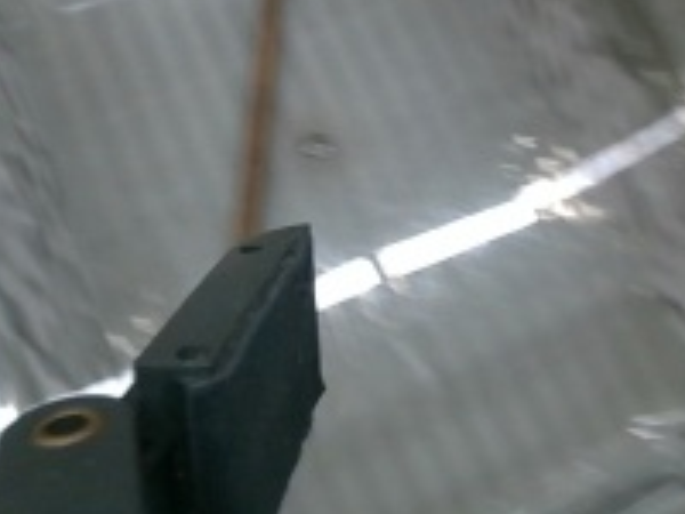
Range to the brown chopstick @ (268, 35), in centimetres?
24.5
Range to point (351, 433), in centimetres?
21.1
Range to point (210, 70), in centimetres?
24.4
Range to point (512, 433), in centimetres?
20.9
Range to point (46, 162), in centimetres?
23.7
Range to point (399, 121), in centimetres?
23.5
